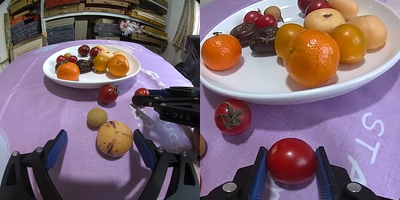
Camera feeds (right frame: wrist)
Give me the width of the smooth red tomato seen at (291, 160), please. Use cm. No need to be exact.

3cm.

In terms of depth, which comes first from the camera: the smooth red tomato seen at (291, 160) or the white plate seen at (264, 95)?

The smooth red tomato.

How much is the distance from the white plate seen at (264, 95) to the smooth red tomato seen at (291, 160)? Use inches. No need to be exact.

2in.

